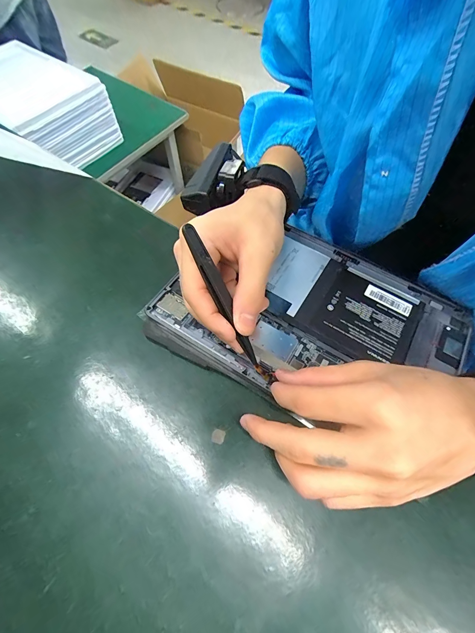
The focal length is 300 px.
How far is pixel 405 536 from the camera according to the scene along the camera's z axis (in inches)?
8.06

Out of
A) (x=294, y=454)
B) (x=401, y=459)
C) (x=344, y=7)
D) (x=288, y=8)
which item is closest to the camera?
(x=401, y=459)

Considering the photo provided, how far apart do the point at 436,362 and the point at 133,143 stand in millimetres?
838

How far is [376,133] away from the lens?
201mm

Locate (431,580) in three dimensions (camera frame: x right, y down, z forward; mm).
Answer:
(127, 174, 194)

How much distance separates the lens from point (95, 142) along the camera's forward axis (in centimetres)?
68.7

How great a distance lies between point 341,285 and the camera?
0.943 ft

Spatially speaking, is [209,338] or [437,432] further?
[209,338]

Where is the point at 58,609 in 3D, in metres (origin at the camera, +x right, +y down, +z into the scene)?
(-0.112, 0.182, 0.184)

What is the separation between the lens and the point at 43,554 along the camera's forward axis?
19.8cm

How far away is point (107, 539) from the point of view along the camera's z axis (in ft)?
0.666

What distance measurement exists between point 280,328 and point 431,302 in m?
0.152

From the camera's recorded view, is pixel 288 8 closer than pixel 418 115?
No

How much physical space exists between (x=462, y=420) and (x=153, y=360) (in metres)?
0.223

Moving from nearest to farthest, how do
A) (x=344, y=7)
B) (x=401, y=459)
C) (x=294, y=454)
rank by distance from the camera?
(x=401, y=459), (x=294, y=454), (x=344, y=7)

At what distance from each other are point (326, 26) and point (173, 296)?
23.3cm

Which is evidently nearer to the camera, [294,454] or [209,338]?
[294,454]

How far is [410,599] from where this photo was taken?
19.0 centimetres

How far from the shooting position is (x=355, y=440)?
0.526ft

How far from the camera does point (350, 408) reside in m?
0.161

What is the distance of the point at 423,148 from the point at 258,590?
307 mm

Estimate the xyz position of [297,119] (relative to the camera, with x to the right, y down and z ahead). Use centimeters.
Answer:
(6.2, -20.3, 30.5)

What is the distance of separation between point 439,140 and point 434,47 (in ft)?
0.160
